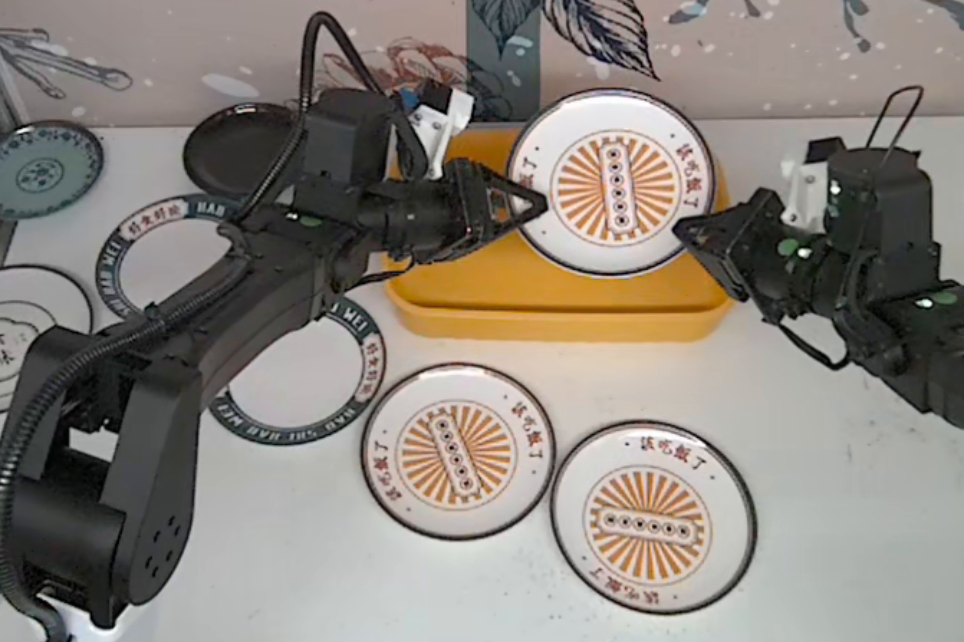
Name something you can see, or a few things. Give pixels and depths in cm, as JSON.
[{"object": "small teal patterned plate", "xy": [40, 165], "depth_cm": 120.3}]
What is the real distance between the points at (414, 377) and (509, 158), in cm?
23.4
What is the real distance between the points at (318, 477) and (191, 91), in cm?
51.4
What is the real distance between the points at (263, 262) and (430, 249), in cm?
18.9
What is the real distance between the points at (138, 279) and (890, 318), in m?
0.758
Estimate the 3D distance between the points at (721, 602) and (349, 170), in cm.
47.3
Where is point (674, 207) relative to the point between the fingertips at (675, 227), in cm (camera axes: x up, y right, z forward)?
1.7, 0.0, 0.7
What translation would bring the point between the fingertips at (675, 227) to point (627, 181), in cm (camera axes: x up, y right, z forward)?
4.0, -3.7, 2.7
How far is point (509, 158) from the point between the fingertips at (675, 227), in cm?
15.4
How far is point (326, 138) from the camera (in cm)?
74.8
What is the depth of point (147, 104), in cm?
122.9
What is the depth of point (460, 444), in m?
0.967
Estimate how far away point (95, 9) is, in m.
1.130
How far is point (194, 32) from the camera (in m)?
1.160
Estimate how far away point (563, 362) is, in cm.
102.5
